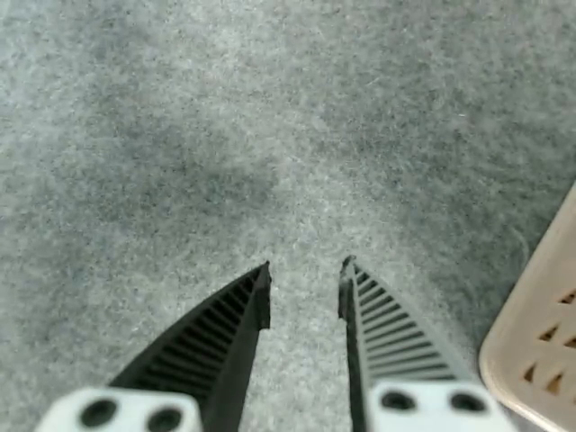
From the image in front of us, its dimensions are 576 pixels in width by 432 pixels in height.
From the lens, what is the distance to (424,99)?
0.19 meters

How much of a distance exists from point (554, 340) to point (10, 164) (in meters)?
0.24

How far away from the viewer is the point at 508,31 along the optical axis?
18.8cm

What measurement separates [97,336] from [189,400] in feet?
0.41

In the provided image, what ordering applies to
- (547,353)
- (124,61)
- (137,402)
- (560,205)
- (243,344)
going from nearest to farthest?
(137,402)
(243,344)
(547,353)
(560,205)
(124,61)

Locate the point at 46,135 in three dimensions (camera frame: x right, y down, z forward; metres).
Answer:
(-0.115, -0.038, 0.193)

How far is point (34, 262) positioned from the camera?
18.4cm

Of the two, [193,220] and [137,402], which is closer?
[137,402]

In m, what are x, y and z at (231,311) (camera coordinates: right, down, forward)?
(-0.015, 0.026, 0.108)

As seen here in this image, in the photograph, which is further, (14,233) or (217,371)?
(14,233)

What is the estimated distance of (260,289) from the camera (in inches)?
4.74

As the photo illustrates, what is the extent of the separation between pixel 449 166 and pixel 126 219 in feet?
0.48

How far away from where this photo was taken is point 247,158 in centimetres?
18.6

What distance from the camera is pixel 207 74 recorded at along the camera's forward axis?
0.635 feet

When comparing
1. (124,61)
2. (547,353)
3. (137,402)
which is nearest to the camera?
(137,402)

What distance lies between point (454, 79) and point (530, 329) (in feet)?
0.36

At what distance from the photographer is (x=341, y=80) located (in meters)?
0.19

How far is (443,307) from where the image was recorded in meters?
0.17

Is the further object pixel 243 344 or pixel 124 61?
pixel 124 61

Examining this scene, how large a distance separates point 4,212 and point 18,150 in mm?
30

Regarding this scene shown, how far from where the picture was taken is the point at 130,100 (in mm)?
194

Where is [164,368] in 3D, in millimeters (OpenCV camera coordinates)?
(-26, 32, 85)

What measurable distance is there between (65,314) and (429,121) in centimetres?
18.4
